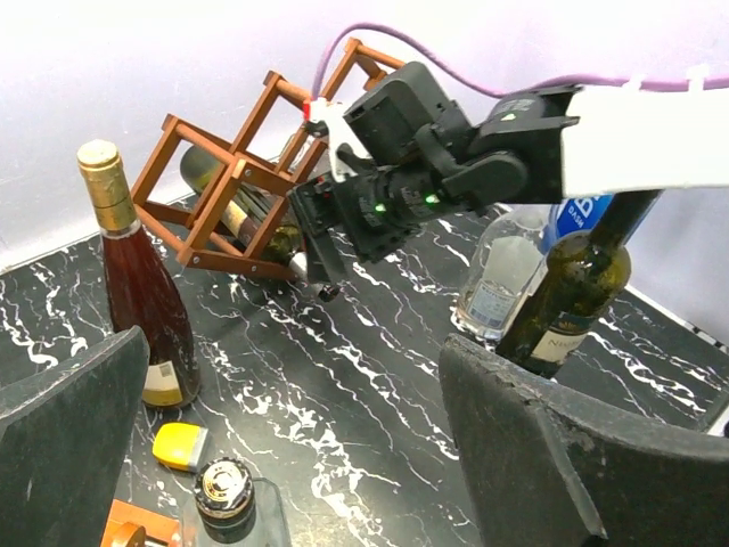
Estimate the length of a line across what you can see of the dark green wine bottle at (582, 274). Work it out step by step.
Physical size ~ 7.3 cm
Opposite edges: (547, 255), (617, 294)
Size in pixels = sqrt((617 - 547)**2 + (294 - 255)**2) = 80 px
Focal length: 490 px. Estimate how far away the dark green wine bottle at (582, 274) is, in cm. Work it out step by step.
Distance = focal length * physical size / size in pixels = 490 * 7.3 / 80 = 44.7 cm
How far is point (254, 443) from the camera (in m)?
0.54
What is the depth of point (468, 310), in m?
0.63
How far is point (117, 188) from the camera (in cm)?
35.7
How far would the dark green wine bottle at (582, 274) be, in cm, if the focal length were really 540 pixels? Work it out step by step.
Distance = focal length * physical size / size in pixels = 540 * 7.3 / 80 = 49.3 cm
